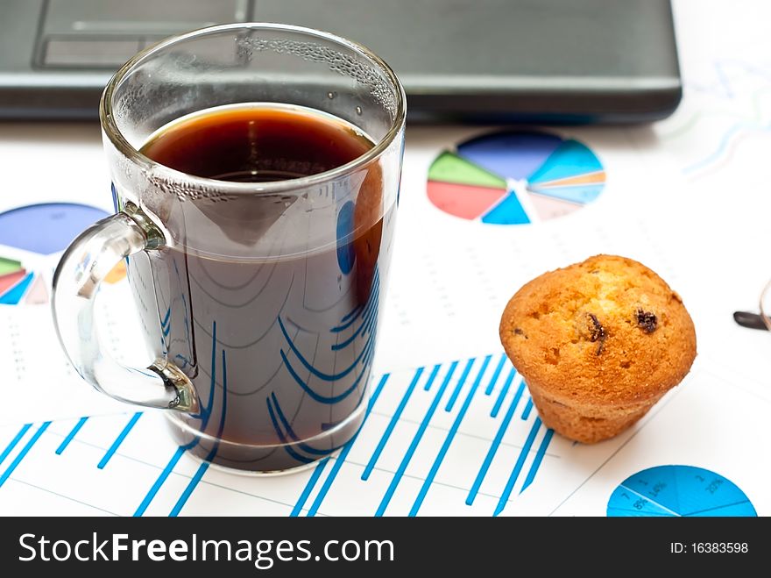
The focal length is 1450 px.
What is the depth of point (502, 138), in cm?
57.6
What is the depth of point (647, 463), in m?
0.45
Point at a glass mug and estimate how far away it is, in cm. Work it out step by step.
Location: (242, 252)
Edge pixels: (228, 466), (259, 24)
Apparent span = √((259 - 228)² + (466 - 24)²) = 443 px
Physical span ≈ 12.4 cm
Distance from the camera = focal length · physical span / apparent span = 1450 · 12.4 / 443 = 40.6 cm
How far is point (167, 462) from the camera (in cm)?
44.5
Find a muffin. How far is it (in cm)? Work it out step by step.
Location: (598, 345)
Edge pixels: (514, 366), (691, 320)
Apparent span = √((691 - 514)² + (366 - 320)²) = 183 px
Physical span ≈ 5.4 cm
Distance from the camera = focal length · physical span / apparent span = 1450 · 5.4 / 183 = 42.8 cm
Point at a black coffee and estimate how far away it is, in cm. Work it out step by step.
Location: (268, 306)
Edge pixels: (263, 106), (271, 469)
Apparent span = √((271 - 263)² + (469 - 106)²) = 363 px
Physical span ≈ 10.4 cm
Distance from the camera = focal length · physical span / apparent span = 1450 · 10.4 / 363 = 41.5 cm
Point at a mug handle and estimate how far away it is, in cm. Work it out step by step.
Location: (83, 324)
Edge pixels: (88, 228), (136, 403)
Apparent span = √((136 - 88)² + (403 - 228)²) = 181 px
Physical span ≈ 4.8 cm
Distance from the camera = focal length · physical span / apparent span = 1450 · 4.8 / 181 = 38.5 cm
